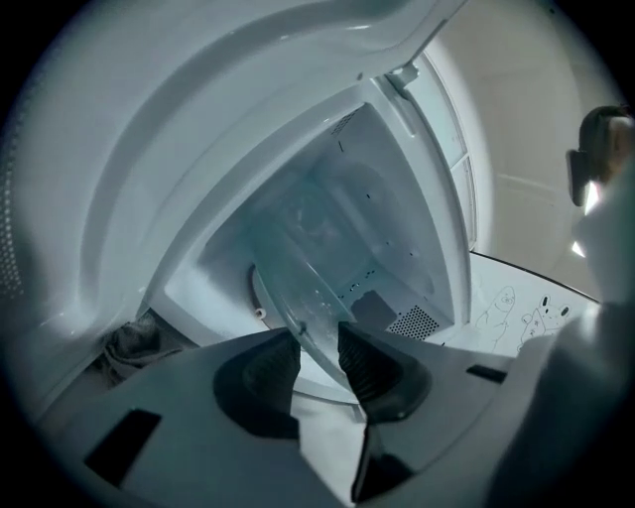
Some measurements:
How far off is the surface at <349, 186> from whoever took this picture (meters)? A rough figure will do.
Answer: About 0.22 m
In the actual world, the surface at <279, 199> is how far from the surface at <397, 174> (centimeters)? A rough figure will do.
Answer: About 25 cm
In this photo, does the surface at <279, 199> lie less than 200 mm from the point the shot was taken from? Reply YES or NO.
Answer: NO
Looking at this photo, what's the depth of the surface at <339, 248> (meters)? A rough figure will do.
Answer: About 0.36 m
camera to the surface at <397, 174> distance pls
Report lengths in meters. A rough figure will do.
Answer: About 0.09 m
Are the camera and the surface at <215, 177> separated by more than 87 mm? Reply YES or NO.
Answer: NO
